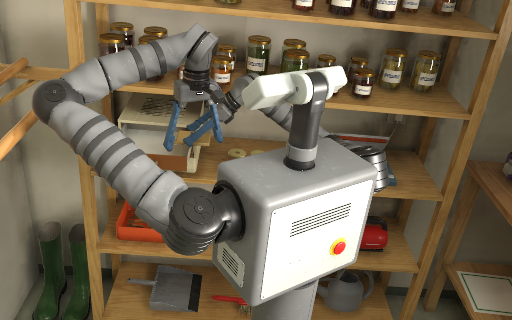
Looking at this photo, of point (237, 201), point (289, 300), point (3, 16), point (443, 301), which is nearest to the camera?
point (237, 201)

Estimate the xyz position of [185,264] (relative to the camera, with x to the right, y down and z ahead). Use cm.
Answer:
(-35.8, 53.1, 246.6)

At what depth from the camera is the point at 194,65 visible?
111.2 cm

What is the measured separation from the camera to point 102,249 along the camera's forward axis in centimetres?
194.0

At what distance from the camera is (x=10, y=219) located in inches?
82.53

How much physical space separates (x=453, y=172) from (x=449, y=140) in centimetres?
40.0

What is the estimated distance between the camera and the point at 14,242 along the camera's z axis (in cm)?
215.4

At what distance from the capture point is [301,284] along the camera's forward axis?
1083 millimetres

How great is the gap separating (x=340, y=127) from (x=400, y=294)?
3.470 ft

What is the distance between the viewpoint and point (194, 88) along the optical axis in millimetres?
1138

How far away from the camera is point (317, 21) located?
1515 mm

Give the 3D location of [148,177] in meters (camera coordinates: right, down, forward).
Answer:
(-0.206, 0.034, 0.930)

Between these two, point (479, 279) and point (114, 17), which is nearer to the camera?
point (114, 17)

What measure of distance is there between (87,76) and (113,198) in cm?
131.4

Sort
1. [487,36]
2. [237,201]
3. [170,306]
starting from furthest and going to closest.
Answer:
[170,306], [487,36], [237,201]

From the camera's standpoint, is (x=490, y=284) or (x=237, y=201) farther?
(x=490, y=284)

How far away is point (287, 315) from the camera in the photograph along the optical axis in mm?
1128

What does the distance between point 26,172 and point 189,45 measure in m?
1.46

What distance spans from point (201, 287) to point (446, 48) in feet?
4.99

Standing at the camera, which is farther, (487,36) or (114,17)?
(114,17)

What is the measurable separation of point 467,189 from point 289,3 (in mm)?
1168

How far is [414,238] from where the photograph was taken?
2402 millimetres

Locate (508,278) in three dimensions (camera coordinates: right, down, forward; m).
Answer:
(1.194, 0.560, 2.296)
